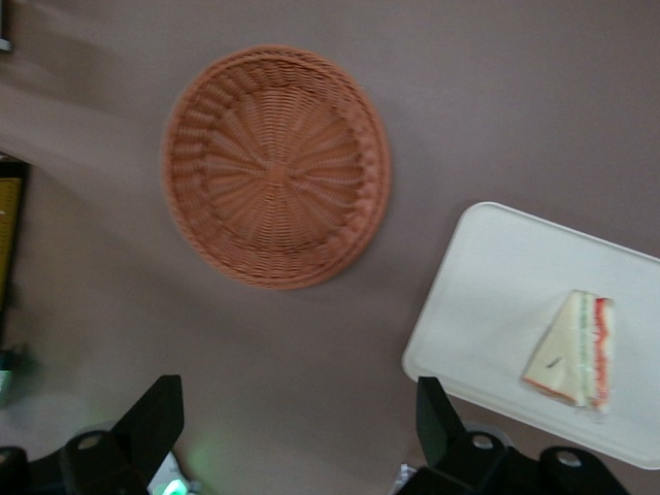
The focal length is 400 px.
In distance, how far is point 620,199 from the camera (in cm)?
47.6

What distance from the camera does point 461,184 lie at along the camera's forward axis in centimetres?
50.4

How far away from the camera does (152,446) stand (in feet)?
0.403

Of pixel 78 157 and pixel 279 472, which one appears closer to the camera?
pixel 78 157

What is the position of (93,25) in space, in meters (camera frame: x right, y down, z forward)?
(-0.329, -0.313, 0.546)

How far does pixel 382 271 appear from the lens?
54.4cm

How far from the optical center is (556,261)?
19.75 inches

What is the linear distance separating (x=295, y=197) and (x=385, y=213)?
120 millimetres

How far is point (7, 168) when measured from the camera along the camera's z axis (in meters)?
0.571

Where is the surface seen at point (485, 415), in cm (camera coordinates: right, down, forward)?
(21.4, 22.8, 56.0)

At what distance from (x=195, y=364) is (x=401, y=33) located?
55.1cm

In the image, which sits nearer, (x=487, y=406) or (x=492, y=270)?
(x=492, y=270)

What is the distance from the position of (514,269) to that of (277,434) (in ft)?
1.408

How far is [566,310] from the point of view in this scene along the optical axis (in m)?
0.511

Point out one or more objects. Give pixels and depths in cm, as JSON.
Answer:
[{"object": "sandwich", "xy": [574, 350], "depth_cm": 52.0}, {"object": "tray", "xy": [495, 279], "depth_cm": 51.9}, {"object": "basket", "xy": [276, 166], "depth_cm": 52.3}, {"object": "brown bench", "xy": [516, 103], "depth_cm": 47.6}]

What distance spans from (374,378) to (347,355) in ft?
0.174

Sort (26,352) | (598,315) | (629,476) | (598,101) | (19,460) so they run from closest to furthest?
1. (19,460)
2. (598,101)
3. (598,315)
4. (629,476)
5. (26,352)

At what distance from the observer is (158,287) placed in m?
0.609
